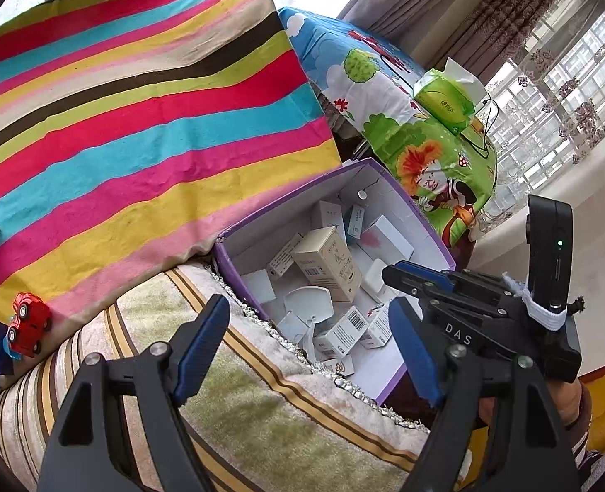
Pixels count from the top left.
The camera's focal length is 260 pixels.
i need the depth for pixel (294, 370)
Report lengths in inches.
It's roughly 5.9 inches from the lens.
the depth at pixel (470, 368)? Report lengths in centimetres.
Maybe 6.2 centimetres.
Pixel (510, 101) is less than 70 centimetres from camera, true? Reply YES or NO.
NO
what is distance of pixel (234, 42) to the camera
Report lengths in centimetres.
I'd say 32.1 centimetres.
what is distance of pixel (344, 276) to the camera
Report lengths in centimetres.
Maybe 33.1 centimetres.
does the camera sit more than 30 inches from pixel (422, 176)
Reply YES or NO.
NO
